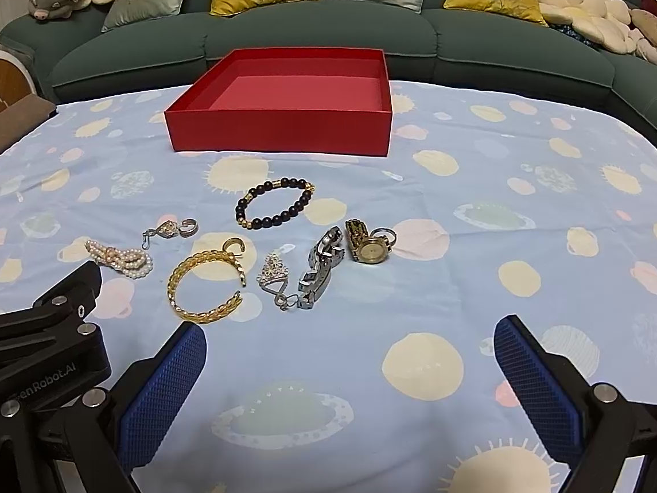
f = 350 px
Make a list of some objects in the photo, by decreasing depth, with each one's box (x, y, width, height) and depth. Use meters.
red box: [165, 48, 227, 108]; 0.461 m
gold bracelet: [167, 237, 79, 87]; 0.249 m
gold wristwatch: [345, 219, 51, 45]; 0.244 m

